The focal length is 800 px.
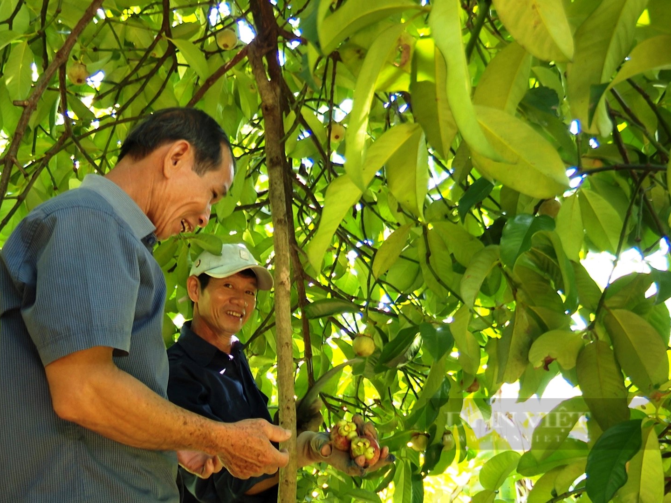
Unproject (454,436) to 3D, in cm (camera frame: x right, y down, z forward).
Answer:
(30, 47, 205)

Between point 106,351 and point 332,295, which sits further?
point 332,295

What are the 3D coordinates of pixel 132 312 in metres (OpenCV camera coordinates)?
(-0.28, 0.08, 1.10)

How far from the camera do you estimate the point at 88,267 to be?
106 cm

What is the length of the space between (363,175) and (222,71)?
1.01m

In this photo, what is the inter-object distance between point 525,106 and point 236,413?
3.51ft

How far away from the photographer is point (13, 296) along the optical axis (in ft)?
3.77

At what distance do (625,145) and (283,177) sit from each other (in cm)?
65

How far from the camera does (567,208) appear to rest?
1.30m

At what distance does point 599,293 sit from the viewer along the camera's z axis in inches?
49.6

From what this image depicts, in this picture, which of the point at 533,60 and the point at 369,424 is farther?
the point at 369,424

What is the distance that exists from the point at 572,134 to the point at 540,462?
60 centimetres

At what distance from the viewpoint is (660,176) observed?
1.49 meters

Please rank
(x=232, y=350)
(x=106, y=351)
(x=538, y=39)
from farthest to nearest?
(x=232, y=350) > (x=106, y=351) > (x=538, y=39)

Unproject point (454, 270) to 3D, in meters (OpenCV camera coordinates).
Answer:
(0.21, 0.03, 1.42)

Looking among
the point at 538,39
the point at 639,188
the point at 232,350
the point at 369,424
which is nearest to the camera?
the point at 538,39

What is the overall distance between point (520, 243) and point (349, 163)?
16.5 inches

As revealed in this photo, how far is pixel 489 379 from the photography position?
1.61 meters

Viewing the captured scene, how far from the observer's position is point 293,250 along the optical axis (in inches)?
67.2

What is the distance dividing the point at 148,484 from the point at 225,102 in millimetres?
1216

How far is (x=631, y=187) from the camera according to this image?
1.44 m

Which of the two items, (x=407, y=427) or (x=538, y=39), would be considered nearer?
(x=538, y=39)

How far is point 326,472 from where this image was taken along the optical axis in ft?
6.92
